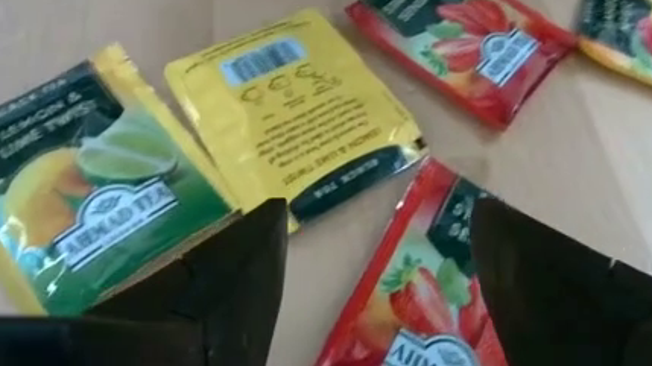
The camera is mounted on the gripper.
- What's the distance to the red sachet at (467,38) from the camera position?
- 19.3 centimeters.
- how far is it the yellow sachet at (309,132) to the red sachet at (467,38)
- 7.6 centimeters.
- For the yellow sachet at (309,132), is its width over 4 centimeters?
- Yep.
